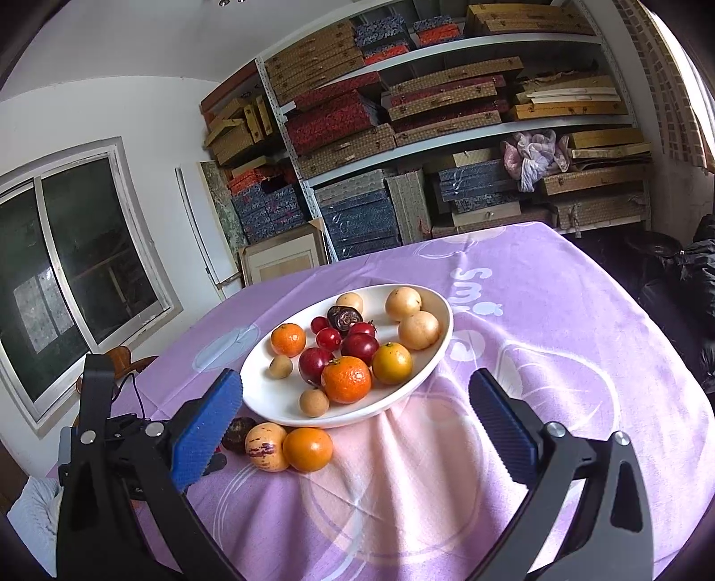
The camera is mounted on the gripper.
Operator: How much distance separates the camera from point (156, 147) (metres)? Round it.
Robot: 1.20 metres
Operator: Estimate how far from the lens point (377, 169) is. Use metres. Round it.
Robot: 1.32 metres
Operator: How far does point (437, 65) lie from the point of view of this shot (metres)? Round it.
Robot: 1.04 metres
Operator: Depth to point (376, 117), please. Use metres. Round it.
Robot: 1.15 metres
Operator: Need the farther of point (534, 138) and point (179, 326) from the camera.
Robot: point (179, 326)
